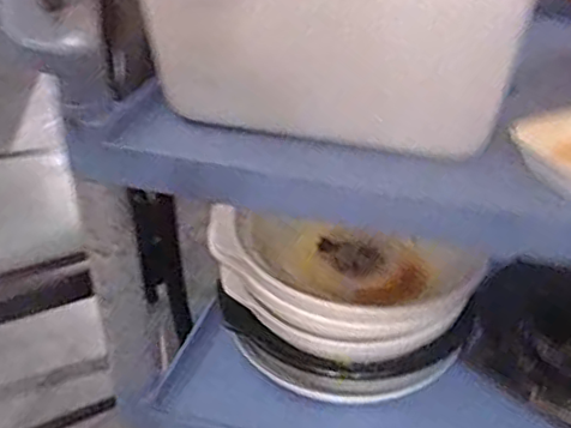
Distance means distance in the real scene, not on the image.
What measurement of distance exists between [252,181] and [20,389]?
1092 millimetres

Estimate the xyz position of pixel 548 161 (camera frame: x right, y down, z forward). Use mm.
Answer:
(213, -43, 571)

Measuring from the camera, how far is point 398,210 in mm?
580

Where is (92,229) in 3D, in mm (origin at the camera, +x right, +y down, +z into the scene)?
(-185, 15, 704)

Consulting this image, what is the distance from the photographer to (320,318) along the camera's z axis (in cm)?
75.1

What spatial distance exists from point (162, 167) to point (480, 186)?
271mm

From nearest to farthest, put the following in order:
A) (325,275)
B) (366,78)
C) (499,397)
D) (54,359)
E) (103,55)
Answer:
(366,78)
(103,55)
(499,397)
(325,275)
(54,359)

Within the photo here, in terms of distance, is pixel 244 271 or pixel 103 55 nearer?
pixel 103 55

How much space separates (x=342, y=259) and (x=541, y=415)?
0.283m

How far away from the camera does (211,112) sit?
659mm

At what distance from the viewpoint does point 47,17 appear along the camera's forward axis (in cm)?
63.6

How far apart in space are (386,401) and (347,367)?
5.9 centimetres

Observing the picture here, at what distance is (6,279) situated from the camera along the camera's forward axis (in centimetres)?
115.2

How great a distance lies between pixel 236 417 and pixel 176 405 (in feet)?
0.227

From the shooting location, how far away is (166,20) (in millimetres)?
614

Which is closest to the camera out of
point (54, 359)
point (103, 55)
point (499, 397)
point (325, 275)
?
point (103, 55)

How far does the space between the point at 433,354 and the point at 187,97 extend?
421mm

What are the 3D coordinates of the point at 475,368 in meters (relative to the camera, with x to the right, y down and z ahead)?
(0.213, 0.173, 0.799)

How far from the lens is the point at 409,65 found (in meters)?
0.547

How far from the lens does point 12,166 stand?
1.463 meters

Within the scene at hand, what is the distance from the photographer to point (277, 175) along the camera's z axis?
1.994 ft

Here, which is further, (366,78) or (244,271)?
(244,271)

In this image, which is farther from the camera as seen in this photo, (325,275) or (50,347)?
(50,347)
